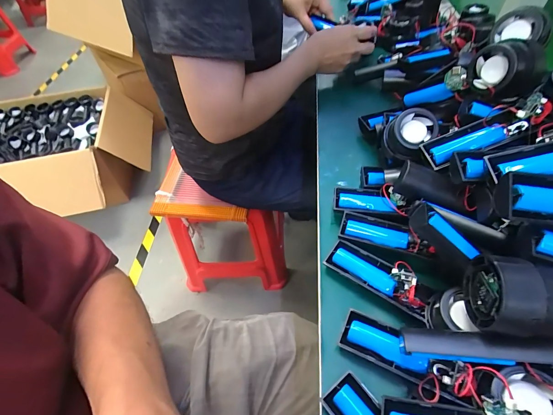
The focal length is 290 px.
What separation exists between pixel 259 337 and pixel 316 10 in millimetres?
649

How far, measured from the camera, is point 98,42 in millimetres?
1136

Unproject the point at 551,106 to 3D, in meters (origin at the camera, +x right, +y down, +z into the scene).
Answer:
(0.254, -0.094, 0.270)

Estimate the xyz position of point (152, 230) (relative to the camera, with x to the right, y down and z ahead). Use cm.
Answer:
(-49.8, 9.3, 117.1)

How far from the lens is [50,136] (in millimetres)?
1085

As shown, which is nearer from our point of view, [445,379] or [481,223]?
[445,379]

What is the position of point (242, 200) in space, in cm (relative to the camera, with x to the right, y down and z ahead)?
(-7.8, -1.5, 66.5)

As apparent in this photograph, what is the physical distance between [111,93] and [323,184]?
1224 mm

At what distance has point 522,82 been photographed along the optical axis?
0.30 metres

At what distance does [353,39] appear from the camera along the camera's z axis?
1.661ft

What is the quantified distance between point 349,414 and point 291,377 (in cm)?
22.9

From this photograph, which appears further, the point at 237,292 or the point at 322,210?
the point at 237,292

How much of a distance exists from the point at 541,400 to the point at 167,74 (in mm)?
558

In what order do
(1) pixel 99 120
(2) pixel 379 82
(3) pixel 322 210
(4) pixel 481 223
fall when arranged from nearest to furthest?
(4) pixel 481 223
(3) pixel 322 210
(2) pixel 379 82
(1) pixel 99 120

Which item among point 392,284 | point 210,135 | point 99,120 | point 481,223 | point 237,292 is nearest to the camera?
point 481,223

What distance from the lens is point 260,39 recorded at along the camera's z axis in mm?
483

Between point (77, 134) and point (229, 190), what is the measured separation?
843 millimetres

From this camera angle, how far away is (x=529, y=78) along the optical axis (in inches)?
11.89

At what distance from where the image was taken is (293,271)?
3.468 feet

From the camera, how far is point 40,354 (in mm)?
210

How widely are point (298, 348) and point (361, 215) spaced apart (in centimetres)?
25.5

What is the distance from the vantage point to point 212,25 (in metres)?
0.35

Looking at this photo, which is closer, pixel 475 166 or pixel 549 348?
pixel 549 348
